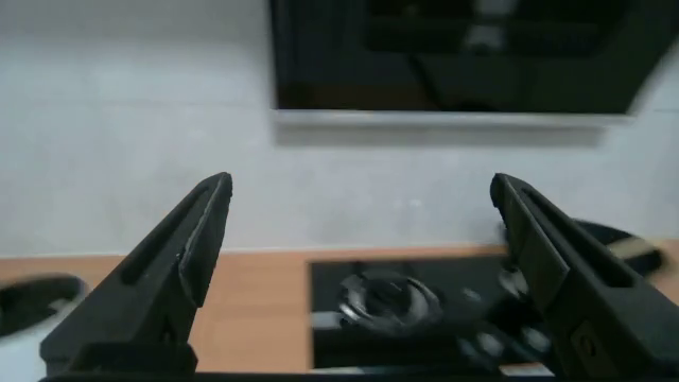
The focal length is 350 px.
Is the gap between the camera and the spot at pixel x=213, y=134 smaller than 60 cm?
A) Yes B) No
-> B) No
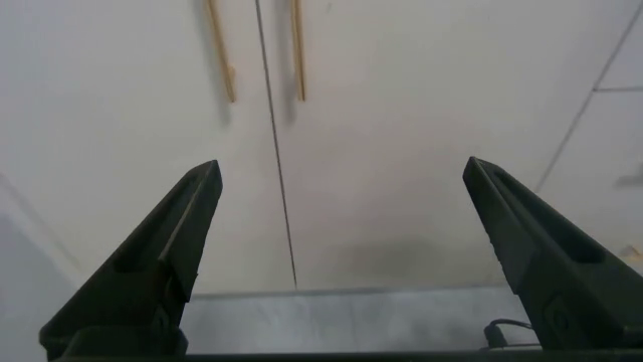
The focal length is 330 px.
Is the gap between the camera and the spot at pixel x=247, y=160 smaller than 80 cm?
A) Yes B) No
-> A) Yes
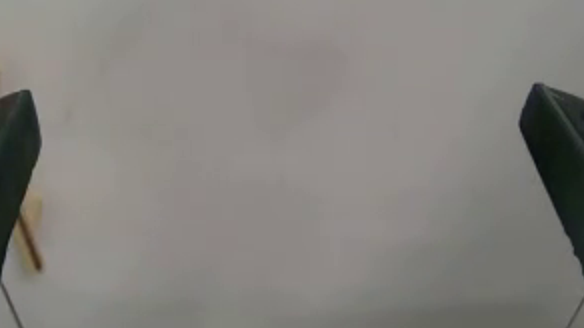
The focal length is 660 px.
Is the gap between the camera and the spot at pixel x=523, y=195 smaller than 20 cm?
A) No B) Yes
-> A) No
